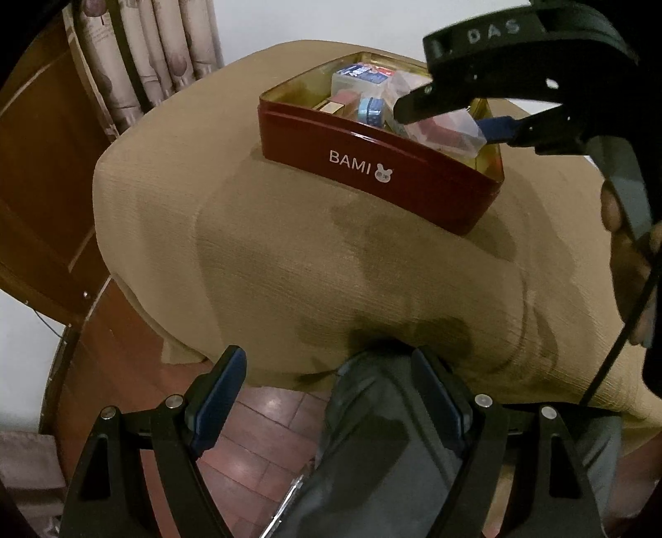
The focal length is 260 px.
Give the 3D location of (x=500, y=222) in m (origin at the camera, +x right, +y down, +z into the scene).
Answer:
(0.140, -0.049, 0.173)

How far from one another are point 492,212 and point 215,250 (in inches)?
8.48

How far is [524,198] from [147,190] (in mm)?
357

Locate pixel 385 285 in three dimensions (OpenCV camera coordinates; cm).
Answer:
(3.2, 0.2, 14.4)

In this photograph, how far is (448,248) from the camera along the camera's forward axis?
0.513 ft

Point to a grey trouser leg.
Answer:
(381, 447)

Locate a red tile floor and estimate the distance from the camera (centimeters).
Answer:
[248,435], 60.8 centimeters

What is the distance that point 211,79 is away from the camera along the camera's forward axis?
0.279m

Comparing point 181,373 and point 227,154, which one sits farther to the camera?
point 181,373

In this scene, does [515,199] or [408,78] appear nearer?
[408,78]

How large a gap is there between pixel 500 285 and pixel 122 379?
102.4 cm

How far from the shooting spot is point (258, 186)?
170 mm

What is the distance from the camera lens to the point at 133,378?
2.067 feet

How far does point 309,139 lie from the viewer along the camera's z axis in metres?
0.149

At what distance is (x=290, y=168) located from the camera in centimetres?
17.8

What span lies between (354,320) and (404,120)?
11.9 centimetres

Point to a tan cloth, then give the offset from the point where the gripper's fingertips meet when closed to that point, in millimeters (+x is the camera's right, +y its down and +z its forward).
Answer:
[290,265], offset (-23, -44, 16)

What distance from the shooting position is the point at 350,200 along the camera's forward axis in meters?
0.167

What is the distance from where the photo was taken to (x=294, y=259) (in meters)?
0.148

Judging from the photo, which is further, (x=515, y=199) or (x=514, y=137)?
(x=515, y=199)

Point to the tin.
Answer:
[372,166]
